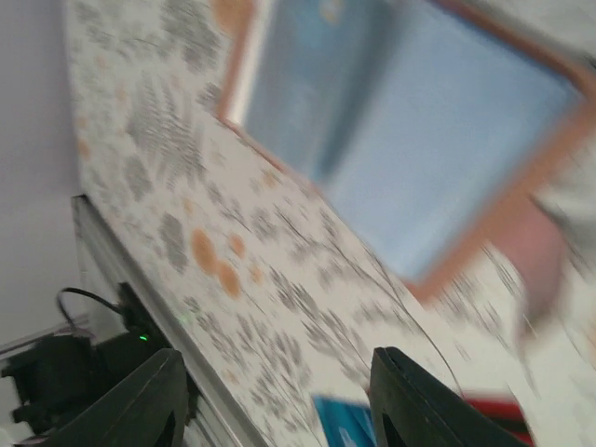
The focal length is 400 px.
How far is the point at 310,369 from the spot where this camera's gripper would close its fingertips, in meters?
0.181

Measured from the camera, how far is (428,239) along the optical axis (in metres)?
0.166

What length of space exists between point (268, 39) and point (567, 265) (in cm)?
16.7

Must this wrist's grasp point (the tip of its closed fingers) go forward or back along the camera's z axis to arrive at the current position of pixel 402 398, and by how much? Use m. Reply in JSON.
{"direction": "back", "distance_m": 0.022}

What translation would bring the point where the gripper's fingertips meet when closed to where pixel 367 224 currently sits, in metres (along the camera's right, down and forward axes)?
(0.035, -0.034, 0.091)

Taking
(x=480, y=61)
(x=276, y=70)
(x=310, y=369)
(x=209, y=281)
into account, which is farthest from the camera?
(x=209, y=281)

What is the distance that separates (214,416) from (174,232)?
0.195 meters

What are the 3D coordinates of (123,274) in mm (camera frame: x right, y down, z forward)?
(-235, 68, 523)

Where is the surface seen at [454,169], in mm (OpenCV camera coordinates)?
(58, -20, 150)

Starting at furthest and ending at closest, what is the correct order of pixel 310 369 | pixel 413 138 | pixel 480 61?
pixel 310 369 > pixel 413 138 > pixel 480 61

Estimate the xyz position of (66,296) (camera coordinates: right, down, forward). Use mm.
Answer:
(-435, 137, 722)

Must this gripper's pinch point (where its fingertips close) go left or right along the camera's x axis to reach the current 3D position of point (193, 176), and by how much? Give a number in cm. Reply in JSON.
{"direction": "left", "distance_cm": 8.2}

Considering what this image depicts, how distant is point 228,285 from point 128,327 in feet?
0.866

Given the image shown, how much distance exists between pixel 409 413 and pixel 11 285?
0.766m

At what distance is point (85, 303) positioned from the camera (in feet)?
2.467

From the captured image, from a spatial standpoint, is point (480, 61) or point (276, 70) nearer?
point (480, 61)

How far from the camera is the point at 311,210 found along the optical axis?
8.96 inches

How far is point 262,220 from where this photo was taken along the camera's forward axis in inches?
10.46

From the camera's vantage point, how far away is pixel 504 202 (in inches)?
5.70

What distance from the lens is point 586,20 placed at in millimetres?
122

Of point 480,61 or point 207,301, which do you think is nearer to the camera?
point 480,61

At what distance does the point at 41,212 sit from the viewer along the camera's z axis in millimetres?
613

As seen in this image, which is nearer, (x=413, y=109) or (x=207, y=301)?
(x=413, y=109)

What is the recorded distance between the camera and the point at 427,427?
6.1 centimetres

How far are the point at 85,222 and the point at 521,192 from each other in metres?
0.634

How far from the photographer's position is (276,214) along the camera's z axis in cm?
25.3

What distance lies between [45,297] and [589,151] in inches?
31.82
